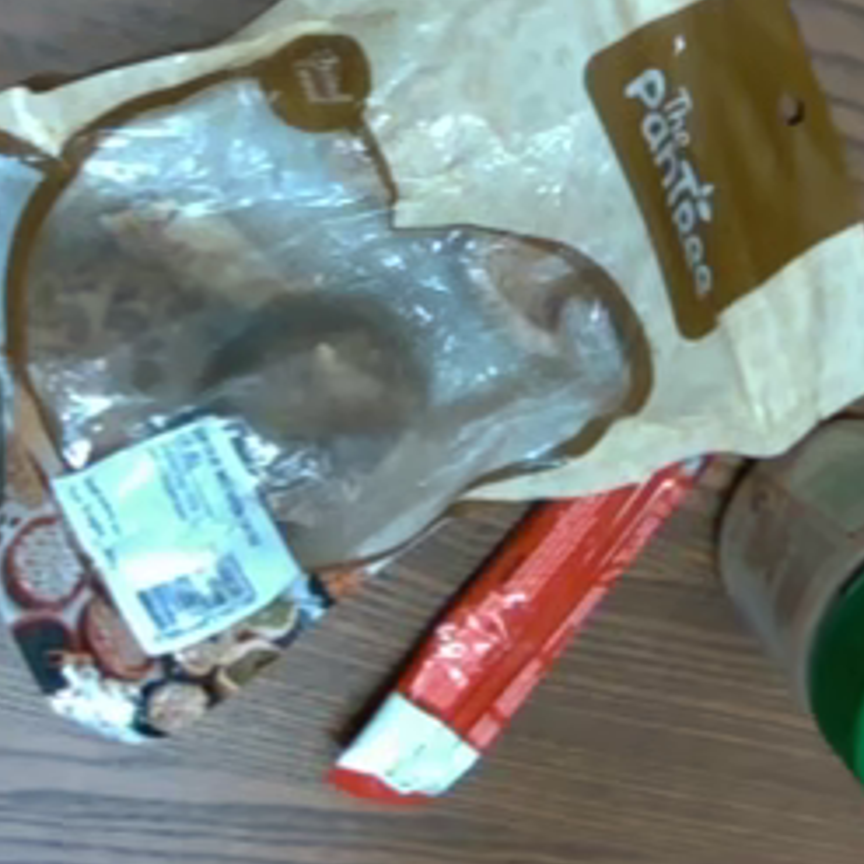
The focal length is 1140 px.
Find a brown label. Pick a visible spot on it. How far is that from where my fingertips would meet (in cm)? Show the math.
Where the fingertips would meet: at (491, 720), depth ≈ 9.5 cm
Brown label: at (701, 82), depth ≈ 25.6 cm
Forward = object depth - fingertip depth = 25.6 - 9.5 = 16.1 cm
Right of the fingertips ≈ 4.7 cm
Down from the fingertips ≈ -8.5 cm
Distance = √(forward² + right² + down²) = √(16.1² + 4.7² + (-8.5)²) = 18.8 cm
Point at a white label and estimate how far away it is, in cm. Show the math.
Pixel: (166, 512)
Edges: (103, 573), (256, 497)
Size in the image = √((256 - 103)² + (573 - 497)²) = 171 px
True size ≈ 3.8 cm
Depth = focal length · true size / size in the image = 1140 · 3.8 / 171 = 25.3 cm
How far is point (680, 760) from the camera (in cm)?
33.2
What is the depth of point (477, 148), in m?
0.241
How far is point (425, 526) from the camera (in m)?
0.275
